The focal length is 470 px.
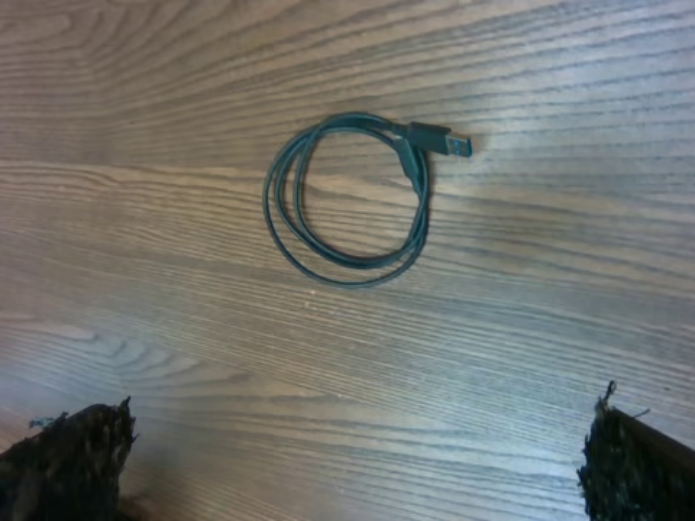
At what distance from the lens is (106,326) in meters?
0.453

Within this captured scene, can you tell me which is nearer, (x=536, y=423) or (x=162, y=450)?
(x=536, y=423)

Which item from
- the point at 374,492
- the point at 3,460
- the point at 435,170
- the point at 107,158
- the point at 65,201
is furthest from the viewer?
the point at 65,201

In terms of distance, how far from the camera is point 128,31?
0.367 m

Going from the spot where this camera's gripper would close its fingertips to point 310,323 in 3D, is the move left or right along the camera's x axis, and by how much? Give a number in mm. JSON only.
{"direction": "left", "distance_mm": 30}

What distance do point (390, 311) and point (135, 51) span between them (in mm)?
282

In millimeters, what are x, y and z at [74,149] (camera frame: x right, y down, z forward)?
(-242, -98, 421)

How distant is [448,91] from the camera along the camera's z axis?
271 millimetres

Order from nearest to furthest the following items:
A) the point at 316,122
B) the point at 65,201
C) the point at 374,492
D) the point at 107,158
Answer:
the point at 316,122 → the point at 374,492 → the point at 107,158 → the point at 65,201

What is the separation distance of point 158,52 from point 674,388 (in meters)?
0.410

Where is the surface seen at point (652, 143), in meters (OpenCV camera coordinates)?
(0.155, -0.059, 0.232)

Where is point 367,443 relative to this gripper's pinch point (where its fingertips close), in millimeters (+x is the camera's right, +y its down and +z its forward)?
(12, 102, 254)

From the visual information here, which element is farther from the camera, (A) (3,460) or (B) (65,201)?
(B) (65,201)

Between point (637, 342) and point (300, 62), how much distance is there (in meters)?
0.265

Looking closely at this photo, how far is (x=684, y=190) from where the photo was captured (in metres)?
0.230

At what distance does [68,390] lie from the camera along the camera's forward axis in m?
0.502

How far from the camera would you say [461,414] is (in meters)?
0.311

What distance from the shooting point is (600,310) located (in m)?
0.259

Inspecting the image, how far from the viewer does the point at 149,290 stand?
1.363 ft

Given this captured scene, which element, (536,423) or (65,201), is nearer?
(536,423)

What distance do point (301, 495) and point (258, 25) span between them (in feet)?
1.185

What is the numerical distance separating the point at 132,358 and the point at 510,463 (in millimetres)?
342

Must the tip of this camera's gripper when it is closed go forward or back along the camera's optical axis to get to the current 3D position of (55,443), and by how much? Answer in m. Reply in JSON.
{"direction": "back", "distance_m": 0.020}

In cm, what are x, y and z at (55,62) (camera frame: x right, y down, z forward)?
(-25.2, -17.1, 40.9)

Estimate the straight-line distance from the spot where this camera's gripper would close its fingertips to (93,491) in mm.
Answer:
50

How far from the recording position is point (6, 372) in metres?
0.548

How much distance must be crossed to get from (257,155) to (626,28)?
0.773 feet
